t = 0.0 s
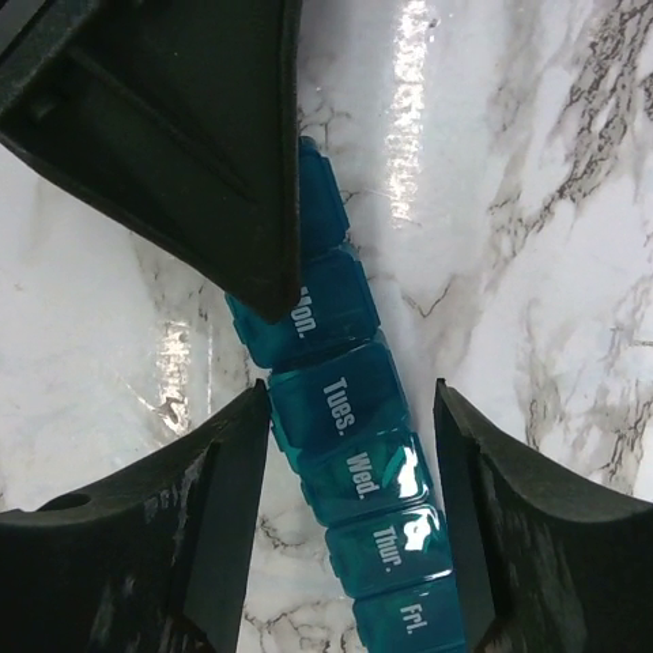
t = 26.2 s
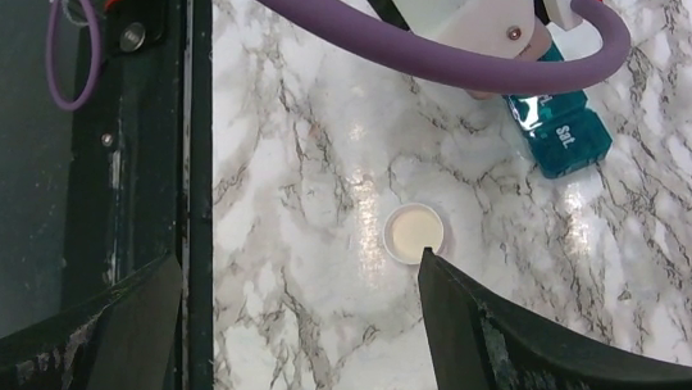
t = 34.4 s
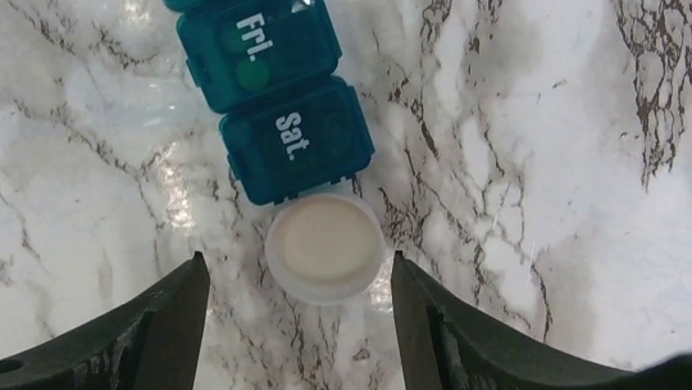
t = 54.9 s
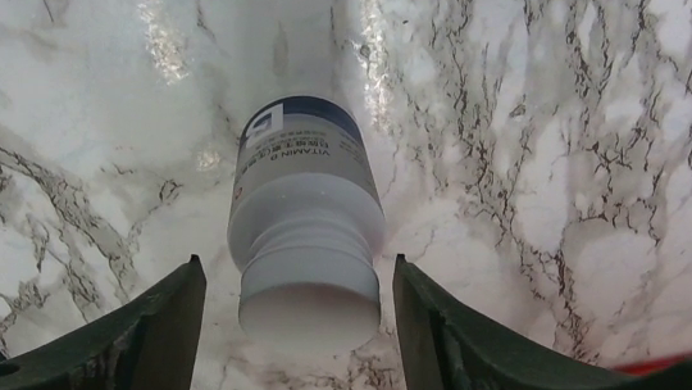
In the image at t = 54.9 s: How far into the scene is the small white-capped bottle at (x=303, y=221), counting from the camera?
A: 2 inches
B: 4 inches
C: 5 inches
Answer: C
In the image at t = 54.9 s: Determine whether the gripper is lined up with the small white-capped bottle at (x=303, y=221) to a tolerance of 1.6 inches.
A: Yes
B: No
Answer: A
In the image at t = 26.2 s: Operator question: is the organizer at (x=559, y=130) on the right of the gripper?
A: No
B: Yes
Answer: B
